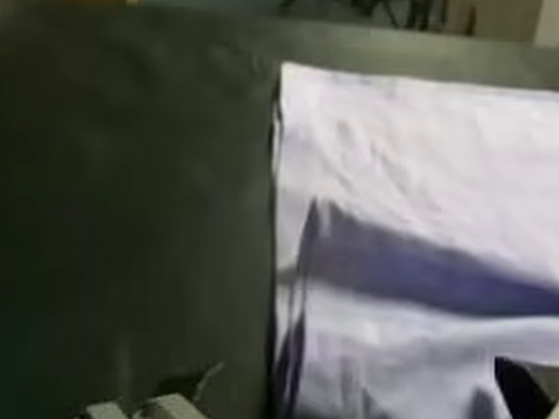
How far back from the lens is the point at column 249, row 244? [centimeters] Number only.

30.8

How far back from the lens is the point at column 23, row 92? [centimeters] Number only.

41.9

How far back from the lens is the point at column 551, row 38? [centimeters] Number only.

125.3

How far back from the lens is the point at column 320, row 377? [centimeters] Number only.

23.3

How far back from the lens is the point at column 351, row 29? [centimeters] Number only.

55.8

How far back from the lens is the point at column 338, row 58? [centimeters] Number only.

50.4

